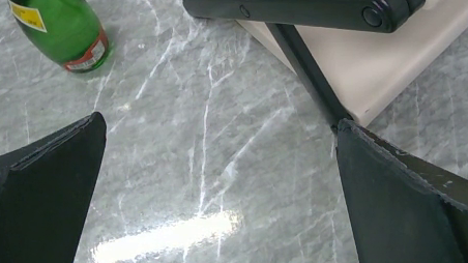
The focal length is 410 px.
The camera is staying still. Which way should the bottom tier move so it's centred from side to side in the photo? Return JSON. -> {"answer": "left"}
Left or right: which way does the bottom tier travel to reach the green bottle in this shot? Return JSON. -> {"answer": "left"}
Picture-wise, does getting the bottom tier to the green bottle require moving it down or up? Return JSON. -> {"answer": "up"}
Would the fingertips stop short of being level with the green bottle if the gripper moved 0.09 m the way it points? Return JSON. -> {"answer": true}
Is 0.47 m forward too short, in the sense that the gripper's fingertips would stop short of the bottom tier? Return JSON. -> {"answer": false}
